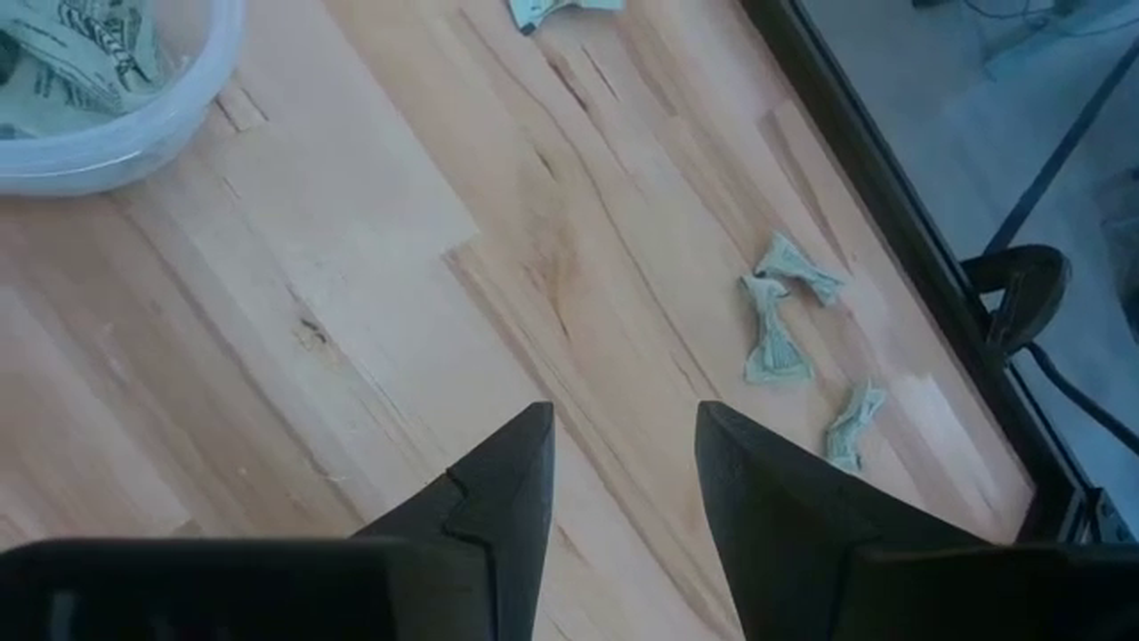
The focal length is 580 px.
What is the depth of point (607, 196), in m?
0.260
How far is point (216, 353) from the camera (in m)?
0.178
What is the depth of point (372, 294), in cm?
20.4
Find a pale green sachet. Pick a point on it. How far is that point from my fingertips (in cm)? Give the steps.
Where the fingertips would meet: pixel (628, 422), depth ≈ 10.9 cm
Pale green sachet: pixel (776, 362), depth ≈ 27.8 cm
Forward = object depth − fingertip depth = 27.8 − 10.9 = 16.9 cm
Right of the fingertips ≈ 8.8 cm
Down from the fingertips ≈ 0.0 cm
Distance = √(forward² + right² + down²) = √(16.9² + 8.8² + 0.0²) = 19.1 cm
